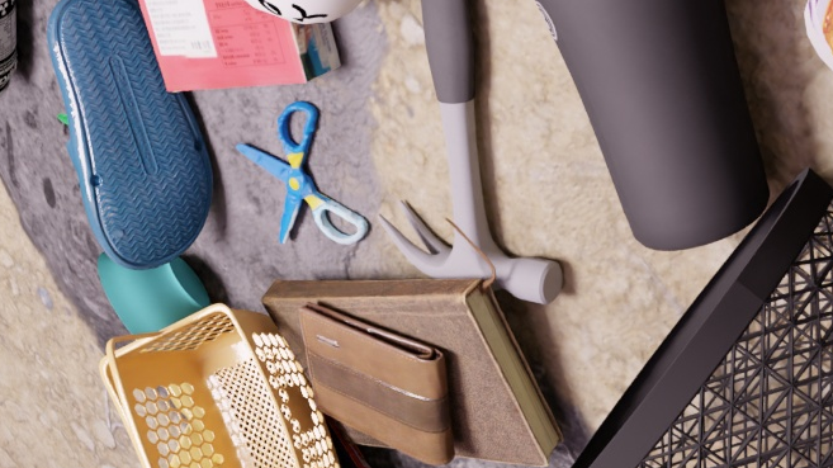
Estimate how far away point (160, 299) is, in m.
0.950
